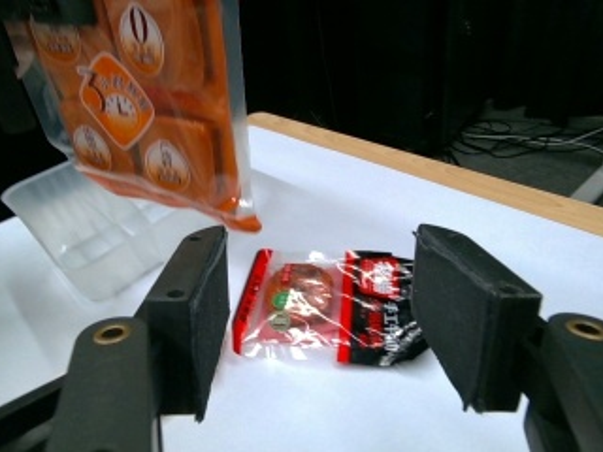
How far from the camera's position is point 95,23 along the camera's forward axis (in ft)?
0.771

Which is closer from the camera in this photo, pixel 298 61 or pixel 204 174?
pixel 204 174

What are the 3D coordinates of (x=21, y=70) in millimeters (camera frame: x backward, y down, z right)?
(-277, -109, -196)

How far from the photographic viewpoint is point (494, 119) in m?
2.052

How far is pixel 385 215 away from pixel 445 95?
4.474 ft

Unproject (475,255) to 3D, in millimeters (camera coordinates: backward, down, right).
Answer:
(-84, 6, 35)

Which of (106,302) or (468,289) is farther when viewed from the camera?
(106,302)

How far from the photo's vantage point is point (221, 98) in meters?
0.237

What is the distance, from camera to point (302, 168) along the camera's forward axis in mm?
547

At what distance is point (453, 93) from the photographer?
166.0cm

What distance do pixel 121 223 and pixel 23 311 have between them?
0.467ft

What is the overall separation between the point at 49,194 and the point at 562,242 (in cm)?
51.8

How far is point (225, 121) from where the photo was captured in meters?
0.246

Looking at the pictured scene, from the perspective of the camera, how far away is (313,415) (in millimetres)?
276

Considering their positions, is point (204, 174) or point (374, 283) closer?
point (204, 174)

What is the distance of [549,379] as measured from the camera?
0.065 metres

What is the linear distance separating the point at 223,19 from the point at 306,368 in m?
0.238
